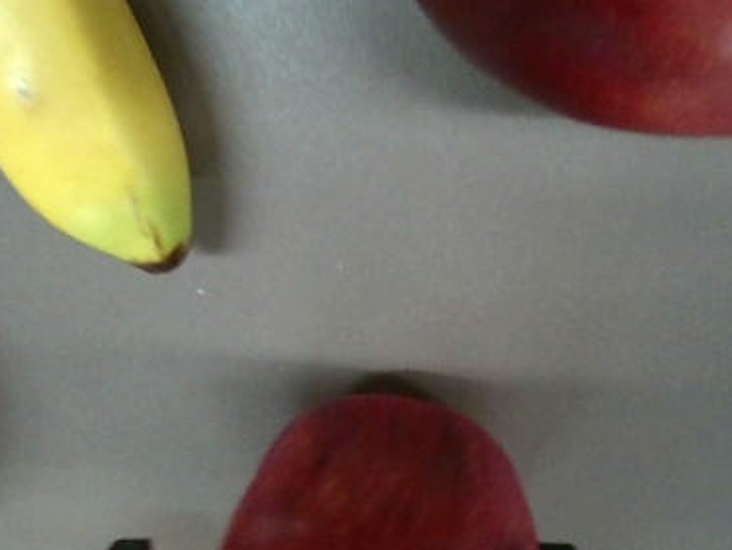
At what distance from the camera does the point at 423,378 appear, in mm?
186 millimetres
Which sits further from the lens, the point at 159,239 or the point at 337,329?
the point at 337,329
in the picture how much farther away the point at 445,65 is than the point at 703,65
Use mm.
56 millimetres
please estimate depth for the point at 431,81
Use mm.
162 millimetres
